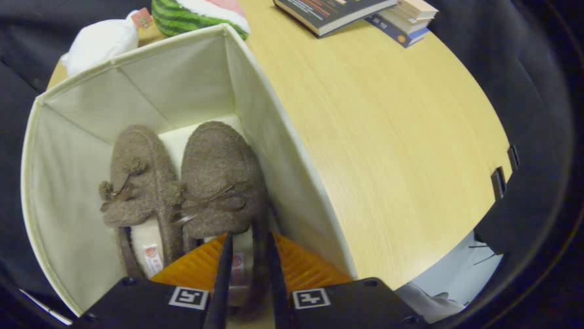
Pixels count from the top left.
1. What is the depth value of the watermelon-slice plush at column 196, row 0?
0.189 m
2. The light wooden table at column 377, row 153 is how far from the camera?
0.299 m
3. depth of the white soft toy at column 100, row 44
0.167 m
4. camera to the point at column 394, row 191 distance pls
0.286 m
5. Please compare the point at column 315, row 280 and the point at column 229, row 14 and say which is nearer to the camera.
the point at column 315, row 280
6. So how far away from us is the point at column 126, row 233 in this picture?
0.160 m
7. Between the light wooden table at column 377, row 153 and the white soft toy at column 100, row 44, what's the distance?
0.478 m
